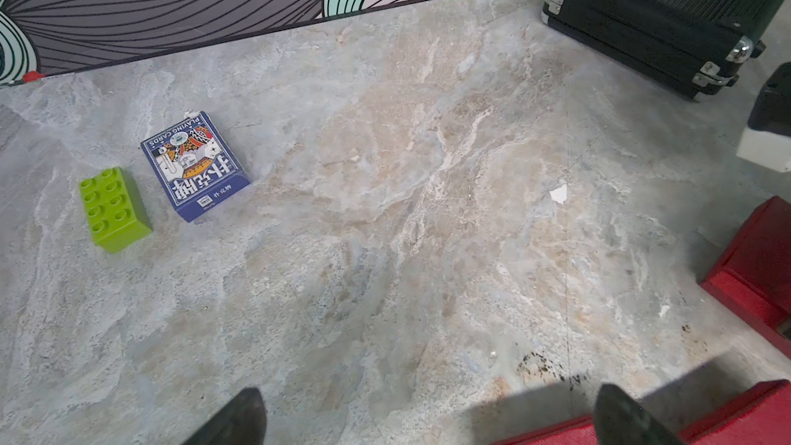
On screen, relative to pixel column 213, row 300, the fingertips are lower.
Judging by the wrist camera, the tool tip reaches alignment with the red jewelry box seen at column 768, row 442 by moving down.
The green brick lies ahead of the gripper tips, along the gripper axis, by 19 cm.
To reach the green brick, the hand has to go left.
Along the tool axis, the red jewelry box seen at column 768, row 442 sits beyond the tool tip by 5 cm.
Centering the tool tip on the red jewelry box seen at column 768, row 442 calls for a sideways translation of 18 cm right.
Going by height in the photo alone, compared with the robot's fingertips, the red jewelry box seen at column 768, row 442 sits lower.
